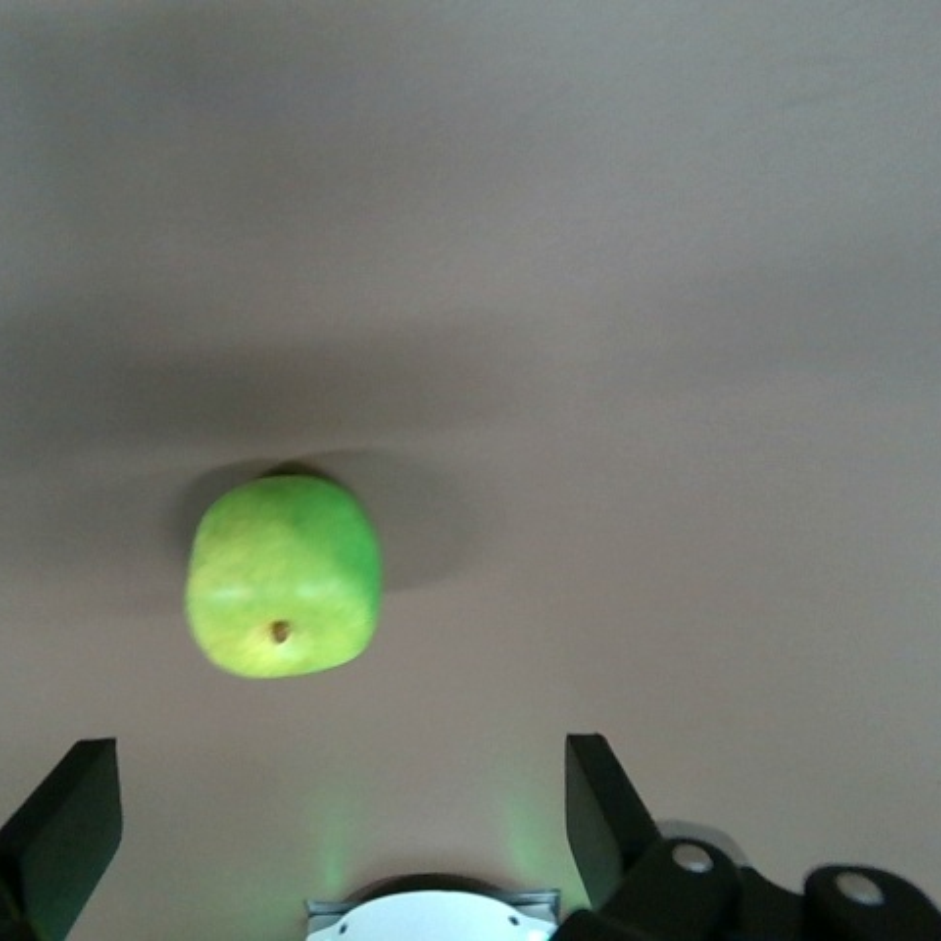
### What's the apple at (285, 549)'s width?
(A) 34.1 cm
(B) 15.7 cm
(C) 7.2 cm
C

